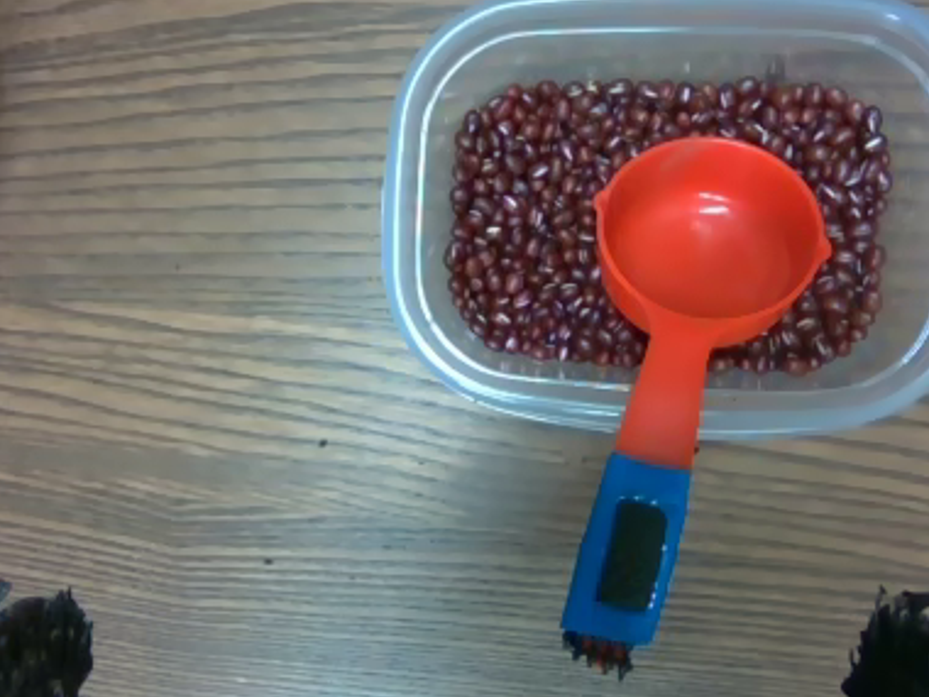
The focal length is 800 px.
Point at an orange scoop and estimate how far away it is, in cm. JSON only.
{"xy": [715, 248], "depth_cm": 24.9}
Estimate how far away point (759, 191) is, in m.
0.243
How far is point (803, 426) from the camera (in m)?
0.211
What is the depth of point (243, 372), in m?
0.304
